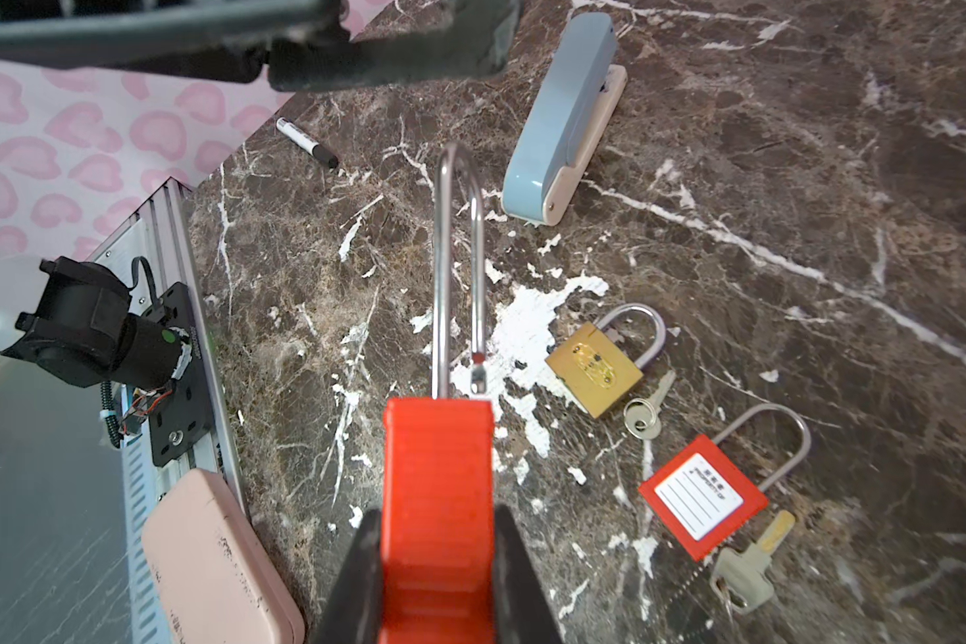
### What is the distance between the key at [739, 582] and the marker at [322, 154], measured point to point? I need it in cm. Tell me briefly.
About 48 centimetres, straight-line.

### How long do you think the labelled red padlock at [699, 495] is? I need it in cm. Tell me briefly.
Estimated 9 centimetres.

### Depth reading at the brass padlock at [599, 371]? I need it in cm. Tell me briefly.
Around 27 centimetres.

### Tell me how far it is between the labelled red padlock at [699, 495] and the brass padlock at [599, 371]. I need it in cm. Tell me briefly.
Roughly 8 centimetres in a straight line.

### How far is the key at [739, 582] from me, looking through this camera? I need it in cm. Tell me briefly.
Roughly 22 centimetres from the viewpoint.

